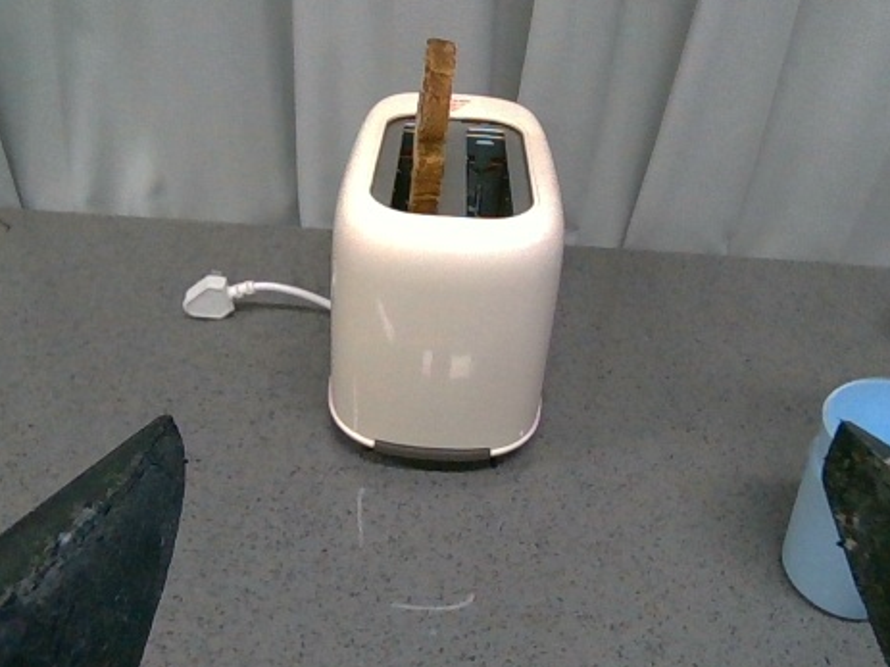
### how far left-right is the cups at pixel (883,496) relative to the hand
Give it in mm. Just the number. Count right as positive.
+44

